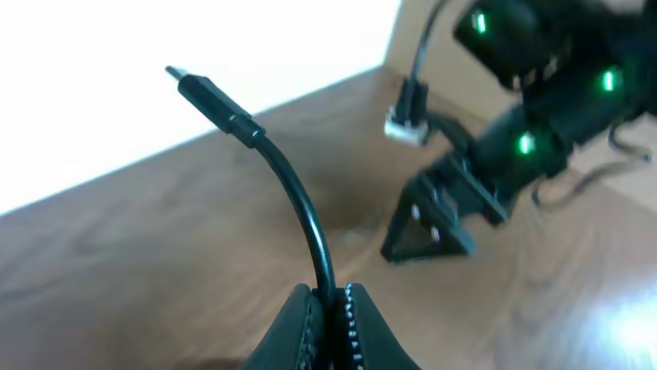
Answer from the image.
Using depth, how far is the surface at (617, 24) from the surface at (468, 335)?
34.9cm
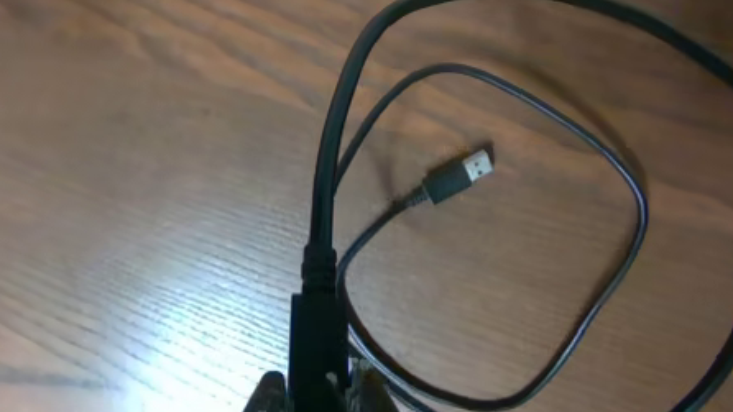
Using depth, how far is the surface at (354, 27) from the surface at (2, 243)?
23.2cm
